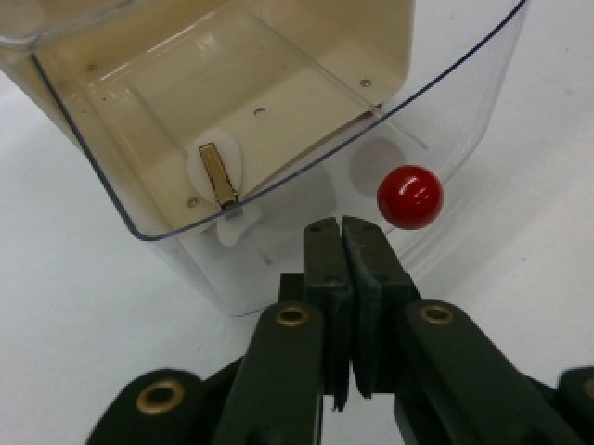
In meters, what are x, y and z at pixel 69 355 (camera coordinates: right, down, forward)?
(-0.090, 0.053, 0.161)

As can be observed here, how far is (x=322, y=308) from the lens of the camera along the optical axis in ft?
0.24

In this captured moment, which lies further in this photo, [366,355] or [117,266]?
[117,266]

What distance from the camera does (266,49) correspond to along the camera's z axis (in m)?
0.21

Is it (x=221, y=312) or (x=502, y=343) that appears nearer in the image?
(x=502, y=343)

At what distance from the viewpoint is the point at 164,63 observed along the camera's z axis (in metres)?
0.22

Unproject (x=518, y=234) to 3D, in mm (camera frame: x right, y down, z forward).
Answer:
(86, 5, 153)

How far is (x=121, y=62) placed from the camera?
0.22 meters

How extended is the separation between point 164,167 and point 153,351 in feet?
0.26

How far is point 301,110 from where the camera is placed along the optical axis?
0.18m

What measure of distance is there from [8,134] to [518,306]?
0.27 metres

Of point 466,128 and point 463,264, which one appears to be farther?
point 466,128

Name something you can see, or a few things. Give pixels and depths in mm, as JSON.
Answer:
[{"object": "white disc", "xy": [231, 156], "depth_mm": 178}, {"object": "red ball knob", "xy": [411, 197], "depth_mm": 90}]

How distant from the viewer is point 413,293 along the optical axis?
7.5 cm

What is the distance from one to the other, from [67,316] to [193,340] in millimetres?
58

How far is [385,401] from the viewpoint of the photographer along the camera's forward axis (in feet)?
0.43

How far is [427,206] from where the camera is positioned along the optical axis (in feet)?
0.30

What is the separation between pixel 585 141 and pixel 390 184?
0.424 feet
